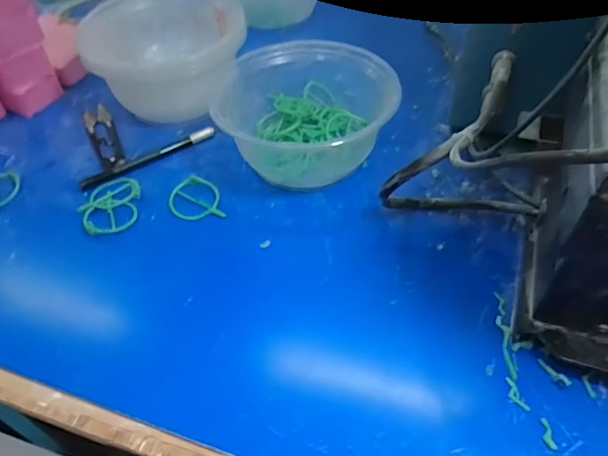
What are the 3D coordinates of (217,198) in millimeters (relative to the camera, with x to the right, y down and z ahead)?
(-64, -22, 361)

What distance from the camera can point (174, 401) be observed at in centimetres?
25.9

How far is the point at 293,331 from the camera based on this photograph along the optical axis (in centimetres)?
28.6

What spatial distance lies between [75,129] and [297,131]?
0.200 metres

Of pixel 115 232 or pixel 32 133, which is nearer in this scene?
pixel 115 232

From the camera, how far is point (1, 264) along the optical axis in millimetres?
327

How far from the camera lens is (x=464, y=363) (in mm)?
266

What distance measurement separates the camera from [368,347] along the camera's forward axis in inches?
10.86

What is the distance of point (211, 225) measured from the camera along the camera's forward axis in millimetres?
345

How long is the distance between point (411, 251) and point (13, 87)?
1.204 ft

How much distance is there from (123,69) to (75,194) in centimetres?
10.8

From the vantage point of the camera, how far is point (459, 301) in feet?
0.961

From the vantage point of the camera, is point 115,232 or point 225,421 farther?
point 115,232

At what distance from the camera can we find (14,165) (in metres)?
0.394

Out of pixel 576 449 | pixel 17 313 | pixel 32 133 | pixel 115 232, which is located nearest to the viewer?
pixel 576 449

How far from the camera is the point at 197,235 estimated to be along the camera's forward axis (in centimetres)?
33.9

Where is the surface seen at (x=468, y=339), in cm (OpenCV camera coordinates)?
(9.2, 6.3, 27.5)

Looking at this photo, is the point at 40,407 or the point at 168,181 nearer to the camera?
the point at 40,407

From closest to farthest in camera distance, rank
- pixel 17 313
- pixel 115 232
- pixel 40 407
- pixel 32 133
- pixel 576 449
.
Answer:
pixel 576 449 < pixel 40 407 < pixel 17 313 < pixel 115 232 < pixel 32 133

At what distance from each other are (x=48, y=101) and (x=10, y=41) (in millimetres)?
61

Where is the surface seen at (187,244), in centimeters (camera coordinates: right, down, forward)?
(-8.0, 1.1, 33.3)

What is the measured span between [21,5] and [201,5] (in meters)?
0.145

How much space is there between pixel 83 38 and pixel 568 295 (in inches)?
15.56
